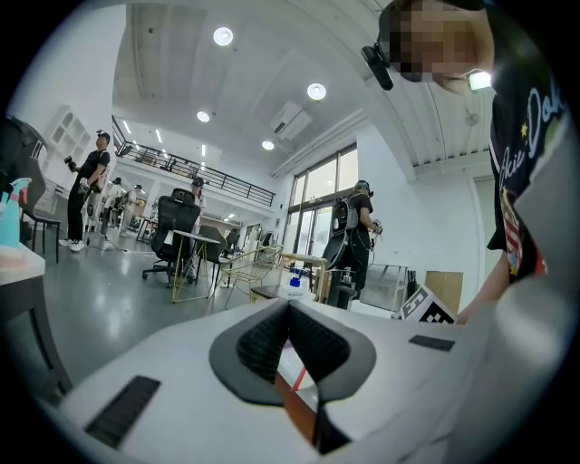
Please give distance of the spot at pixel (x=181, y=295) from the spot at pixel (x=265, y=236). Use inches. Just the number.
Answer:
169.8
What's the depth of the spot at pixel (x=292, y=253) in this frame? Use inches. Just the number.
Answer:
197.0
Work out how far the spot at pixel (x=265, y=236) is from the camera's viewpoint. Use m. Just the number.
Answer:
5.430
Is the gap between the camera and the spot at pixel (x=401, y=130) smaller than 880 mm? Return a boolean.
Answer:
False
